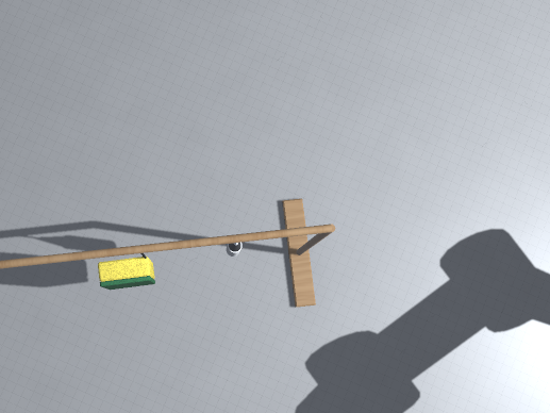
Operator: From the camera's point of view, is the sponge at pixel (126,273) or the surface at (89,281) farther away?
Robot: The surface at (89,281)
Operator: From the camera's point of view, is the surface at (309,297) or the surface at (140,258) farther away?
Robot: The surface at (309,297)
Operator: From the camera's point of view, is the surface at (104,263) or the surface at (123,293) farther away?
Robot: The surface at (123,293)
